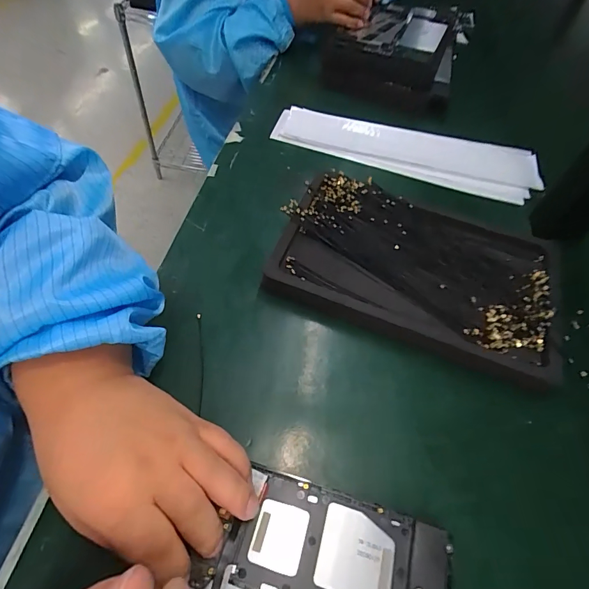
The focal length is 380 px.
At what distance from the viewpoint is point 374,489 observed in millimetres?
254

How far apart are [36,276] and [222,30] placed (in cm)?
51.3

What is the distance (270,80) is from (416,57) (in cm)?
19.2

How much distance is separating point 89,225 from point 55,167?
0.038m

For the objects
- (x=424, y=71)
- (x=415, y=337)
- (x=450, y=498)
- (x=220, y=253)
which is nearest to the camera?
(x=450, y=498)

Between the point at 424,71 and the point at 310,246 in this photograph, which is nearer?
the point at 310,246

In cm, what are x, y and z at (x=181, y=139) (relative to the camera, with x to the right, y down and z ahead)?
(-40.5, -55.6, 136.5)

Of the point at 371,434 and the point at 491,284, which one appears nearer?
the point at 371,434

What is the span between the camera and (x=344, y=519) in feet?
0.739

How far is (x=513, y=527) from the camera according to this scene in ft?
0.805

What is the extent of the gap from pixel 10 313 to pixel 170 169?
4.530 feet

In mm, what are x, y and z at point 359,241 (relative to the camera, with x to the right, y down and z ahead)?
(60, -49, 350)

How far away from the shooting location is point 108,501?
17.7 centimetres

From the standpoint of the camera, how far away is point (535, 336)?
310 mm

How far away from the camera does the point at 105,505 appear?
17.6cm

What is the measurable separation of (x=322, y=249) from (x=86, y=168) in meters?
0.194

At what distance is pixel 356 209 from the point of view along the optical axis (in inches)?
14.51

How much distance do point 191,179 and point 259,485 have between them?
1.378m

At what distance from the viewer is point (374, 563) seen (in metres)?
0.216

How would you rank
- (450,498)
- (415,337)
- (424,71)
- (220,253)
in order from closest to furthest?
1. (450,498)
2. (415,337)
3. (220,253)
4. (424,71)

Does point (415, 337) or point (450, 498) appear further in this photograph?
point (415, 337)

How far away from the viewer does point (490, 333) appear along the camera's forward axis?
0.308 metres

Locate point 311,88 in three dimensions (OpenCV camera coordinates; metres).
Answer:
(0.024, -0.290, 0.535)
